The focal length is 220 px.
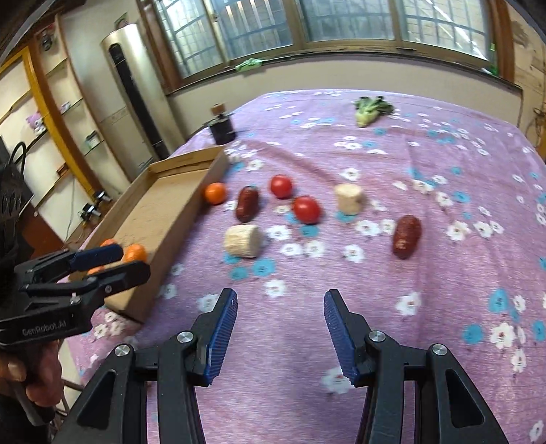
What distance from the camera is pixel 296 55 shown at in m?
1.105

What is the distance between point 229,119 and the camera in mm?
462

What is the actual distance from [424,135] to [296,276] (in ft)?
1.198

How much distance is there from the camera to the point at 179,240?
0.859 ft

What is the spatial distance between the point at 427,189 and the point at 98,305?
1.090ft

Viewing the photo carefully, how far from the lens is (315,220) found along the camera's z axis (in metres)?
0.232

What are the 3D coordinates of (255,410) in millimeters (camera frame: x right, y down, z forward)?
(-14, 139, 122)

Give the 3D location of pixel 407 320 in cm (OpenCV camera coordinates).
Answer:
(10.7, 7.7, 14.1)

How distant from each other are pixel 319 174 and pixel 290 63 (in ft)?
4.245

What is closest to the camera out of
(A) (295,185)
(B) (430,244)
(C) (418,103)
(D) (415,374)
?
(D) (415,374)

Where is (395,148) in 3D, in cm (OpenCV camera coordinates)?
(19.8, -12.4, 31.1)

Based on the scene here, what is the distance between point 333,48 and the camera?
1029mm

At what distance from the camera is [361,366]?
0.204 feet

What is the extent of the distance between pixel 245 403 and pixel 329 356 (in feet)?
0.248

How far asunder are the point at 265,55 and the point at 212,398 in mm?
1798

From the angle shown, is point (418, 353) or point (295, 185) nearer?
point (418, 353)

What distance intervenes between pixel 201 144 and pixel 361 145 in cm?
37.3

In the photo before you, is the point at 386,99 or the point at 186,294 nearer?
the point at 186,294

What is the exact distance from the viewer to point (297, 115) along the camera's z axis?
0.509 metres

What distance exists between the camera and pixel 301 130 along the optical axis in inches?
16.77

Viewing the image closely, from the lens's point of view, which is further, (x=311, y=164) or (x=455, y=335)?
(x=311, y=164)

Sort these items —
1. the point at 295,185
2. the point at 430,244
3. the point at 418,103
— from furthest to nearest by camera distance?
the point at 418,103
the point at 295,185
the point at 430,244

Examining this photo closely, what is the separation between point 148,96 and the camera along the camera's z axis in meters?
1.505
